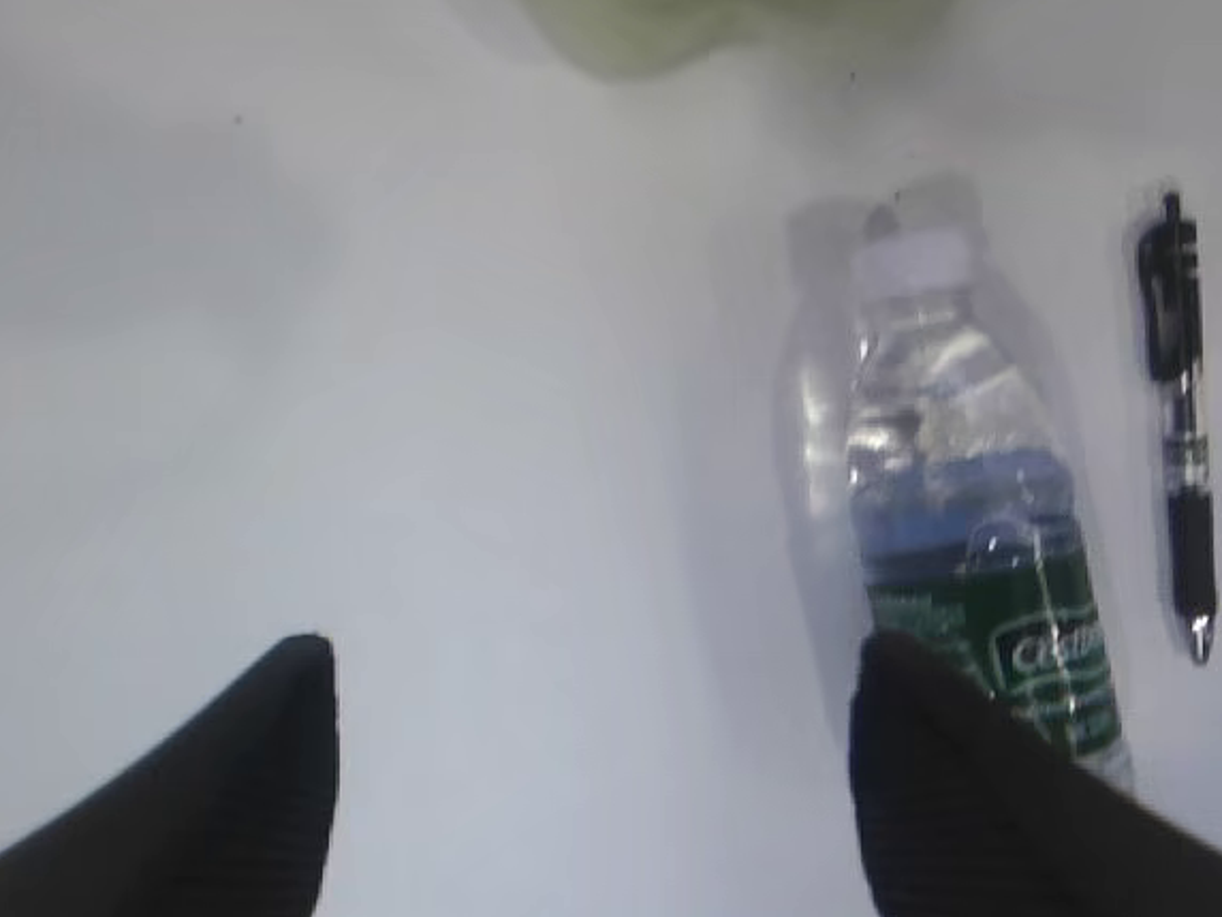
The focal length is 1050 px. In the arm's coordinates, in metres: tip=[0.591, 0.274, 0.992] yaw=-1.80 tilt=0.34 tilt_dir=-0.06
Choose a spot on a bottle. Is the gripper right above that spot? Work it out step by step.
Bottle: at (960, 477)
Spot straight below the gripper: (623, 505)
Error right in the picture ≈ 0.091 m
Error up in the picture ≈ 0.015 m
Picture right, in the arm's axes = (cos(yaw), sin(yaw)) = (cos(-1.80), sin(-1.80)) = (-0.227, -0.974)
Picture up, in the arm's axes = (-sin(yaw), cos(yaw)) = (0.974, -0.227)
Move = error right × picture right + error up × picture up = 0.091 × (-0.227, -0.974) + 0.015 × (0.974, -0.227) = (-0.006, -0.092) m
Goal = tip + move = (0.591, 0.274) + (-0.006, -0.092) = (0.585, 0.182) m
Length of the move = √((-0.006)² + (-0.092)²) = 0.092 m
Lined up (within 0.02 m)? 0.092 ≥ 0.02, so no
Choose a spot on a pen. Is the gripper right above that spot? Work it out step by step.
Pen: at (1167, 251)
Spot straight below the gripper: (623, 505)
Error right in the picture ≈ 0.162 m
Error up in the picture ≈ 0.080 m
Picture right, in the arm's axes = (cos(yaw), sin(yaw)) = (cos(-1.80), sin(-1.80)) = (-0.227, -0.974)
Picture up, in the arm's axes = (-sin(yaw), cos(yaw)) = (0.974, -0.227)
Move = error right × picture right + error up × picture up = 0.162 × (-0.227, -0.974) + 0.080 × (0.974, -0.227) = (0.041, -0.176) m
Goal = tip + move = (0.591, 0.274) + (0.041, -0.176) = (0.632, 0.098) m
Length of the move = √(0.041² + (-0.176)²) = 0.181 m
Lined up (within 0.02 m)? 0.181 ≥ 0.02, so no
